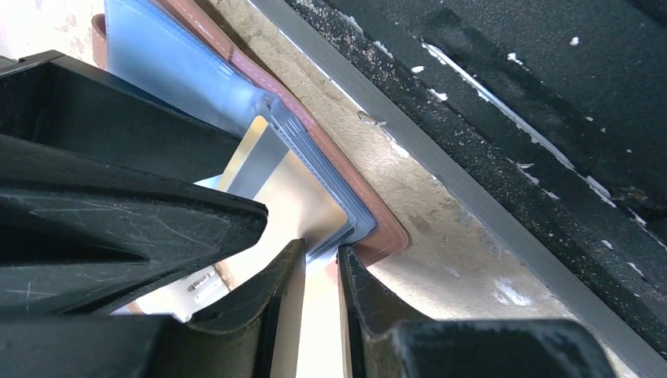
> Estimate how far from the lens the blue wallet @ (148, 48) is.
Depth: 13.7 centimetres.
